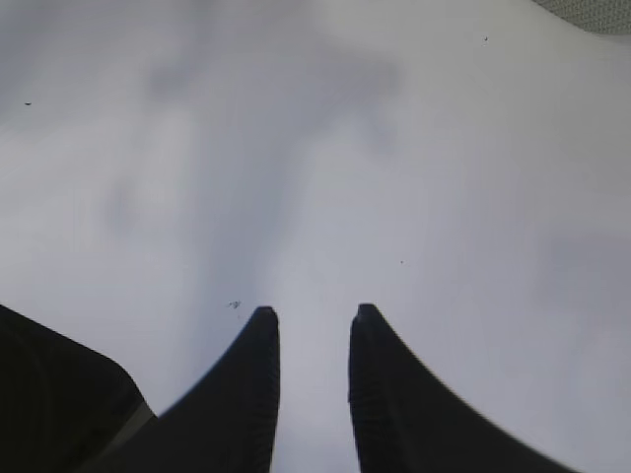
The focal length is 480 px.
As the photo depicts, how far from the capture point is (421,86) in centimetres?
34.8

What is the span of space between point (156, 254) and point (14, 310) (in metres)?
0.101

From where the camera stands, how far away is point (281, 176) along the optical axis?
0.342m

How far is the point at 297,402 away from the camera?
1.148 feet

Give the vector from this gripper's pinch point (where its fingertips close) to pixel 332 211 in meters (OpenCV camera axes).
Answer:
(0.012, -0.030, 0.225)

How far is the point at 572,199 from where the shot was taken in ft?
1.183

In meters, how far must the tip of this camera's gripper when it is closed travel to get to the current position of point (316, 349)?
0.239

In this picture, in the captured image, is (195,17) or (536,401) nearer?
(195,17)

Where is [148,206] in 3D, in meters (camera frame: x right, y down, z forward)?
(-0.117, -0.008, 0.336)

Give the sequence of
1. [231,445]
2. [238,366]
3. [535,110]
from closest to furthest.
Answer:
[231,445] → [238,366] → [535,110]

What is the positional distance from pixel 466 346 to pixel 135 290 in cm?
24.1

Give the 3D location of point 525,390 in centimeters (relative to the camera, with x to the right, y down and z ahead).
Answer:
(15.5, 12.9, 36.3)

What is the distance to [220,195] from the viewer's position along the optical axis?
0.339 m

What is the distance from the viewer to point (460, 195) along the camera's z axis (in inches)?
13.92

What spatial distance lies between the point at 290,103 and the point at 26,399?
0.393 meters

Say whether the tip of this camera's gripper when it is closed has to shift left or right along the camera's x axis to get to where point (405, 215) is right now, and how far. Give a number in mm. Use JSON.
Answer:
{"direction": "right", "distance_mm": 65}

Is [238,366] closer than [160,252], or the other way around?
[238,366]

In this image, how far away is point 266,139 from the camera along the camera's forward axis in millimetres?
341

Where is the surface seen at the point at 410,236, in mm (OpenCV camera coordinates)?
(68, 14, 352)

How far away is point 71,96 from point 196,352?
195 millimetres

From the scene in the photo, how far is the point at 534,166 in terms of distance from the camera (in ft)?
1.172

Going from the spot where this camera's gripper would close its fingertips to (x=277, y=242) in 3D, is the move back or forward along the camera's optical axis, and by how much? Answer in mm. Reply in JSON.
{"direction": "forward", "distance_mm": 223}

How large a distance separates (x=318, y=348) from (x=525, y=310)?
0.155 m

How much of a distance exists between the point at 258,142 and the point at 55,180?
0.456 feet

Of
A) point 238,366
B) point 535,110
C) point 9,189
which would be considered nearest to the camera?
point 238,366

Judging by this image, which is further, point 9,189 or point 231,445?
point 9,189

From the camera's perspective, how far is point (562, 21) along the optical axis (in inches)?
13.96
